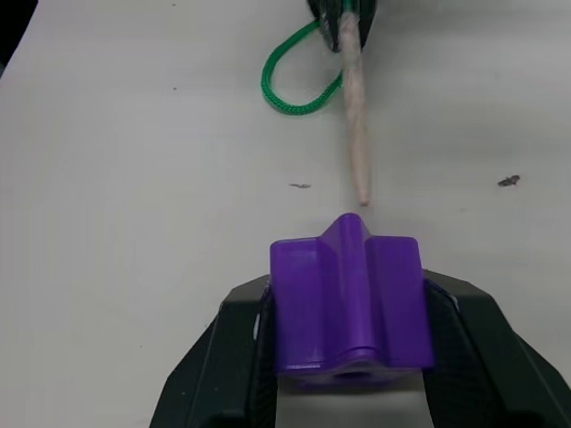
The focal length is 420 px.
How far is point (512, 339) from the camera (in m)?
0.066
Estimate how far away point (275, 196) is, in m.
0.119
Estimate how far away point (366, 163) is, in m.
0.116
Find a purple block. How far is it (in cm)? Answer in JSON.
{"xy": [346, 285], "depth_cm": 7.7}
